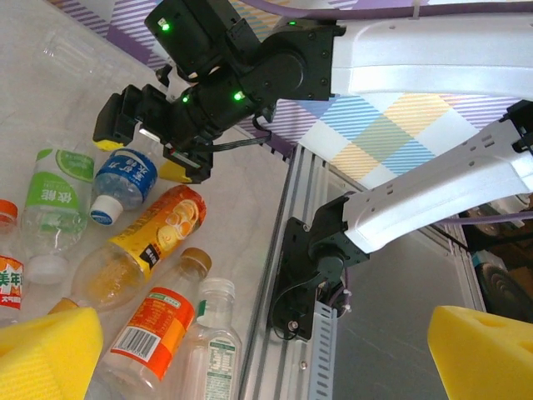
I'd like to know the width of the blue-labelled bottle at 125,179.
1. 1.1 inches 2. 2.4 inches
2
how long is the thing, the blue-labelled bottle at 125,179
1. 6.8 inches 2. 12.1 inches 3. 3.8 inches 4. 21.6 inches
3
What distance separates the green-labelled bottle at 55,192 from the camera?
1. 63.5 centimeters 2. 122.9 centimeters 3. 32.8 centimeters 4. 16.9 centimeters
3
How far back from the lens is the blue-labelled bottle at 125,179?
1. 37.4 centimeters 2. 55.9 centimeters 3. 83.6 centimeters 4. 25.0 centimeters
1
